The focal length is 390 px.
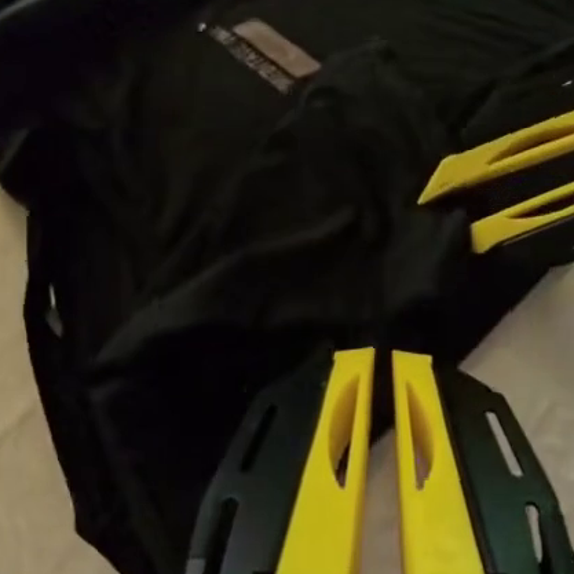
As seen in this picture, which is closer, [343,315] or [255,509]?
[255,509]

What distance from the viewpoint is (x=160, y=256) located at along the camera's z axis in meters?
0.19

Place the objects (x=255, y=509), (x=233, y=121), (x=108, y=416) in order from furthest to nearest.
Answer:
1. (x=233, y=121)
2. (x=108, y=416)
3. (x=255, y=509)

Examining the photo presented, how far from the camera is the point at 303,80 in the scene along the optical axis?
0.24 m

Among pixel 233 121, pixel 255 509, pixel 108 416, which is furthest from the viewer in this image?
pixel 233 121

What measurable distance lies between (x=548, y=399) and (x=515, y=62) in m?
0.26

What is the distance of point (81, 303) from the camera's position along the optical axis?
7.07 inches

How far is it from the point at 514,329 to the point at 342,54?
0.21 metres

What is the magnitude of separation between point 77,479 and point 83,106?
216mm

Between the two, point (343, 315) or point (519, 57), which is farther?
point (519, 57)

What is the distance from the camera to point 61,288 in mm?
182

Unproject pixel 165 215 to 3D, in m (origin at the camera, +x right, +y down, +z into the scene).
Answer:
(-0.062, -0.037, 0.196)

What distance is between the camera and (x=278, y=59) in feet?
0.81

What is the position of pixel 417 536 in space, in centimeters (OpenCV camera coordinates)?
(2.2, 4.5, 5.8)

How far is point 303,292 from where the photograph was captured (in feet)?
0.57

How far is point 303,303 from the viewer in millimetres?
173

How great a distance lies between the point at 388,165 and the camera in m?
0.20

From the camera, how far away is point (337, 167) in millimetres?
198

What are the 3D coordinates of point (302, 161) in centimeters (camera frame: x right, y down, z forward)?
(0.6, -6.5, 20.0)

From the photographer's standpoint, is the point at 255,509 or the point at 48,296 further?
the point at 48,296

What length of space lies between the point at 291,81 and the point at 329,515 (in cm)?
24.4

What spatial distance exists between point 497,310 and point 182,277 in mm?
154

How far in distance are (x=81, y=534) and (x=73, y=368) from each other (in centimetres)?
7.5
